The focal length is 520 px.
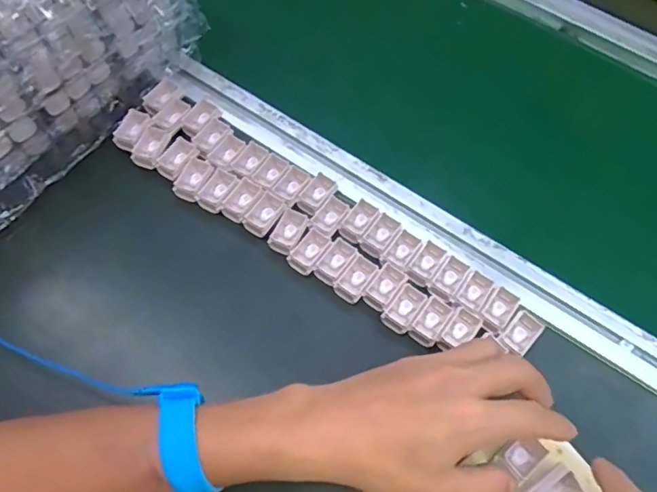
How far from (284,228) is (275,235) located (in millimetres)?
10

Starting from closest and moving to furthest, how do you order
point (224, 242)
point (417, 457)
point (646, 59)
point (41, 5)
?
point (417, 457)
point (41, 5)
point (224, 242)
point (646, 59)

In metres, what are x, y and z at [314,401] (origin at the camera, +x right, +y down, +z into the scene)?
(-0.008, 0.087, 0.292)

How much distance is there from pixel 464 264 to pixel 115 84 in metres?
0.337

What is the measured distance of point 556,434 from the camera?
0.303 m

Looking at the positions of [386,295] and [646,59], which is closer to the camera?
[386,295]

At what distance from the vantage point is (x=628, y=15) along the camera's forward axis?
0.656 m

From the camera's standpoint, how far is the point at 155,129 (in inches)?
18.00

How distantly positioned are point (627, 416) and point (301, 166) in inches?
12.61

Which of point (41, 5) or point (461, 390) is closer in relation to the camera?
point (461, 390)

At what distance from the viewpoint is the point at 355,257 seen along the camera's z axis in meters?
0.412

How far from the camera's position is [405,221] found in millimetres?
438

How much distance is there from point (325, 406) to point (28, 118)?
31.8 centimetres

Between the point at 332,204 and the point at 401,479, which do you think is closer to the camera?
the point at 401,479

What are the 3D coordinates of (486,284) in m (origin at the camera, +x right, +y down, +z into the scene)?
(0.126, 0.031, 0.414)

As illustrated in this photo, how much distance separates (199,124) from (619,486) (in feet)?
1.331

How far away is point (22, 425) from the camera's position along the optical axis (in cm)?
29.3

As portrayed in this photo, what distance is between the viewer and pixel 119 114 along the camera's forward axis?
46.3 cm

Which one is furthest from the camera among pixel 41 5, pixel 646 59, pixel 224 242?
pixel 646 59

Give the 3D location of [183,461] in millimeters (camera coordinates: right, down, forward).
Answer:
(-77, 115, 278)

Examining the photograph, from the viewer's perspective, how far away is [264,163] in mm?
446

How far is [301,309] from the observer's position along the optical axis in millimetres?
410

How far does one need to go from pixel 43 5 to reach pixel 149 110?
12.1cm
